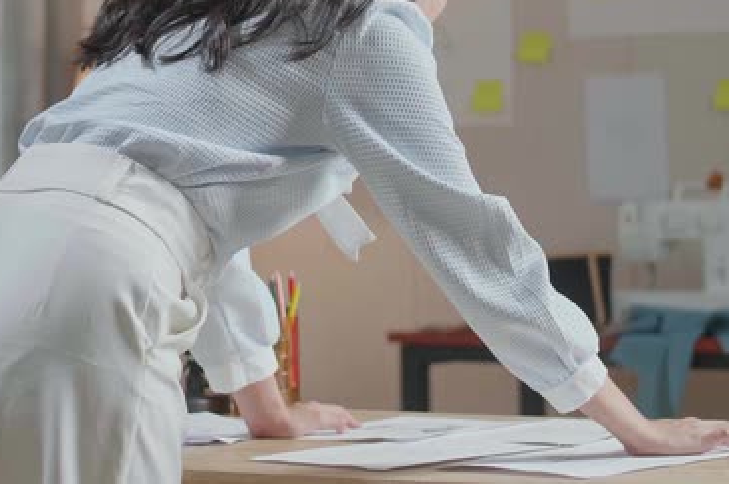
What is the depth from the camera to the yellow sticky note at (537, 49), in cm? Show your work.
Opposite edges: (517, 47), (553, 47)
True size across the line of sight ≈ 10.0 cm
Apparent size = 553 - 517 = 36 px
Focal length ≈ 1890 px
Depth = focal length × true size / apparent size = 1890 × 10.0 / 36 = 525.0 cm
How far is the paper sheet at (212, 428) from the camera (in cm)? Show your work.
Opposite edges: (184, 431), (248, 431)
True size across the line of sight ≈ 7.7 cm
Apparent size = 248 - 184 = 64 px
Depth = focal length × true size / apparent size = 1890 × 7.7 / 64 = 227.4 cm
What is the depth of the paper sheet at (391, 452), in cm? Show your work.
Opposite edges: (275, 463), (516, 443)
True size across the line of sight ≈ 25.1 cm
Apparent size = √((516 - 275)² + (463 - 443)²) = 242 px
Depth = focal length × true size / apparent size = 1890 × 25.1 / 242 = 196.0 cm
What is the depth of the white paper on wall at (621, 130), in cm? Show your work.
Opposite edges: (623, 74), (628, 201)
True size across the line of sight ≈ 34.5 cm
Apparent size = √((628 - 623)² + (201 - 74)²) = 127 px
Depth = focal length × true size / apparent size = 1890 × 34.5 / 127 = 513.4 cm
